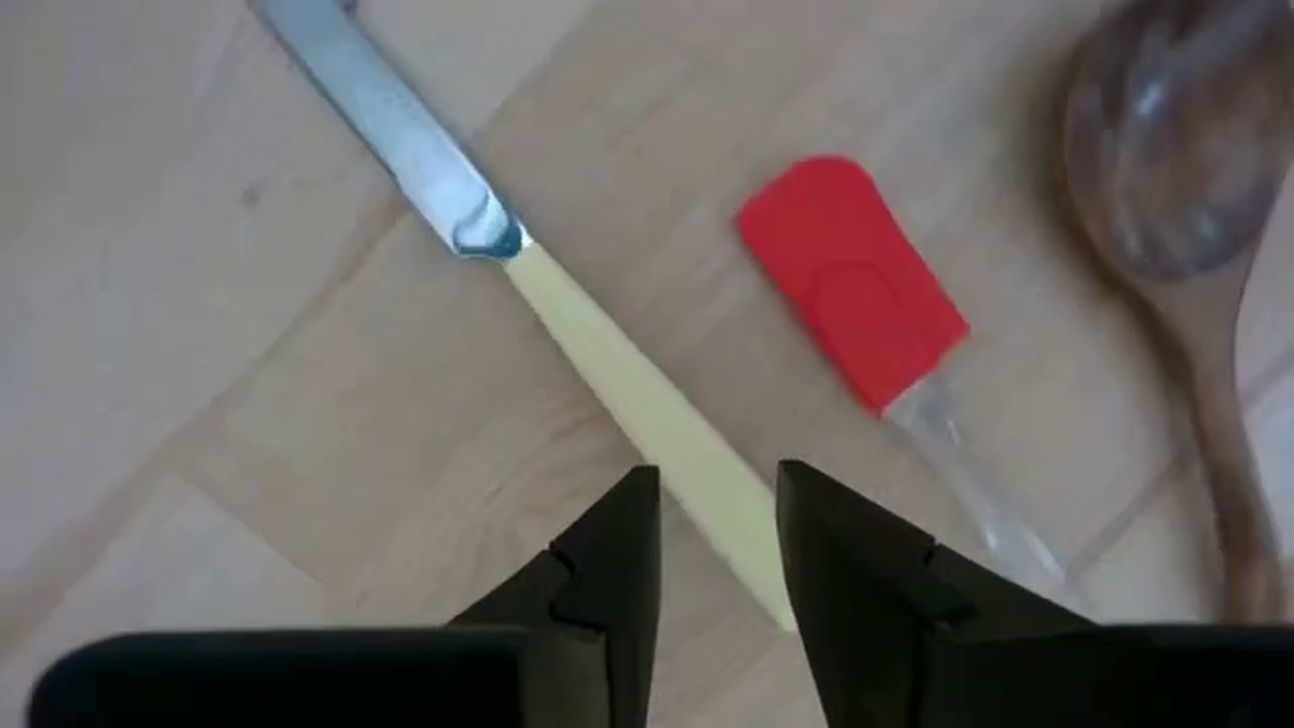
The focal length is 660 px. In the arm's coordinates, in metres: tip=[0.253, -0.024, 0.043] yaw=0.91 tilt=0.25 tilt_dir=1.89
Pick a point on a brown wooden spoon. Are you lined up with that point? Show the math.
Brown wooden spoon: at (1171, 183)
Spot straight below the gripper: (666, 421)
Gap right in the image ≈ 0.110 m
Gap up in the image ≈ 0.055 m
Image right, in the arm's axes = (cos(yaw), sin(yaw)) = (cos(0.91), sin(0.91)) = (0.614, 0.790)
Image up, in the arm's axes = (-sin(yaw), cos(yaw)) = (-0.790, 0.614)
Move = gap right × image right + gap up × image up = 0.110 × (0.614, 0.790) + 0.055 × (-0.790, 0.614) = (0.024, 0.121) m
Goal = tip + move = (0.253, -0.024) + (0.024, 0.121) = (0.277, 0.097) m
Distance to move = √(0.024² + 0.121²) = 0.123 m
Lined up (within 0.02 m)? 0.123 ≥ 0.02, so no
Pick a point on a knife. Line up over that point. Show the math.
Knife: at (605, 365)
Spot straight below the gripper: (666, 421)
Gap right in the image ≈ -0.014 m
Gap up in the image ≈ 0.015 m
Image right, in the arm's axes = (cos(yaw), sin(yaw)) = (cos(0.91), sin(0.91)) = (0.614, 0.790)
Image up, in the arm's axes = (-sin(yaw), cos(yaw)) = (-0.790, 0.614)
Move = gap right × image right + gap up × image up = -0.014 × (0.614, 0.790) + 0.015 × (-0.790, 0.614) = (-0.020, -0.002) m
Goal = tip + move = (0.253, -0.024) + (-0.020, -0.002) = (0.233, -0.026) m
Distance to move = √((-0.020)² + (-0.002)²) = 0.02010 m
Already lined up (within 0.02 m)? 0.02010 ≥ 0.02, so no
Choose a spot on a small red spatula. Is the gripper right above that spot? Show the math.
Small red spatula: at (850, 304)
Spot straight below the gripper: (666, 421)
Gap right in the image ≈ 0.042 m
Gap up in the image ≈ 0.029 m
Image right, in the arm's axes = (cos(yaw), sin(yaw)) = (cos(0.91), sin(0.91)) = (0.614, 0.790)
Image up, in the arm's axes = (-sin(yaw), cos(yaw)) = (-0.790, 0.614)
Move = gap right × image right + gap up × image up = 0.042 × (0.614, 0.790) + 0.029 × (-0.790, 0.614) = (0.003, 0.051) m
Goal = tip + move = (0.253, -0.024) + (0.003, 0.051) = (0.256, 0.027) m
Distance to move = √(0.003² + 0.051²) = 0.051 m
Lined up (within 0.02 m)? 0.051 ≥ 0.02, so no
